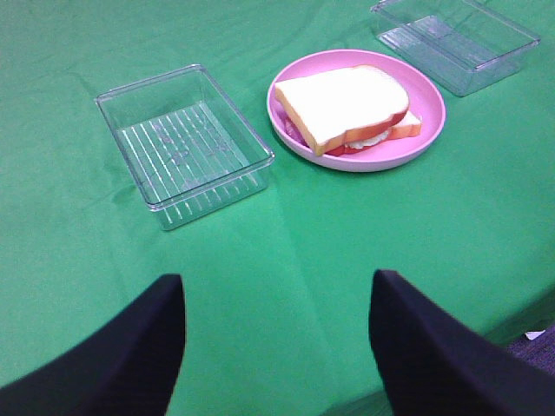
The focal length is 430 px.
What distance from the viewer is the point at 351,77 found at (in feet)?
1.684

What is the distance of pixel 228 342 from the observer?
1.190 ft

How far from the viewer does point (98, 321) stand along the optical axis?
0.373 meters

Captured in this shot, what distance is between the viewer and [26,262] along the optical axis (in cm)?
40.9

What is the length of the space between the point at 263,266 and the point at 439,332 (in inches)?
12.79

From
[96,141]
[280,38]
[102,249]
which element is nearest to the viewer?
[102,249]

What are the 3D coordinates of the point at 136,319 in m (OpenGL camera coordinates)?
(-0.030, -0.023, -0.091)

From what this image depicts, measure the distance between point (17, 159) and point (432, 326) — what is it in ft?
1.726

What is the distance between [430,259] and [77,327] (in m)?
0.321

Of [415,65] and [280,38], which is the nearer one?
[415,65]

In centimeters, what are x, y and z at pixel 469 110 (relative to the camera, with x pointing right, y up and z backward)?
(24.4, 12.4, -54.6)

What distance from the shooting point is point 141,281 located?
396 millimetres

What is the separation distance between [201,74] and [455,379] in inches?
19.82

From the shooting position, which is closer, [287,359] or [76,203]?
[287,359]

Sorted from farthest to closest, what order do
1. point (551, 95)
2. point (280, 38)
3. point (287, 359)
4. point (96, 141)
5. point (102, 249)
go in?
point (280, 38)
point (551, 95)
point (96, 141)
point (102, 249)
point (287, 359)

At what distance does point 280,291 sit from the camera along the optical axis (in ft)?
1.282

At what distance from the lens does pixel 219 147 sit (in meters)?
0.502

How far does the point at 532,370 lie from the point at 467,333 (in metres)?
0.014

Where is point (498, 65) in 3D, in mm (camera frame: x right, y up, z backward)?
(286, 184, -553)

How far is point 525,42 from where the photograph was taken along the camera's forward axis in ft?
1.898

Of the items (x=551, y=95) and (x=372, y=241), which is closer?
(x=372, y=241)

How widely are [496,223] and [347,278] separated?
0.168 metres

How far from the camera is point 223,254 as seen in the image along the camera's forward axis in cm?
41.4
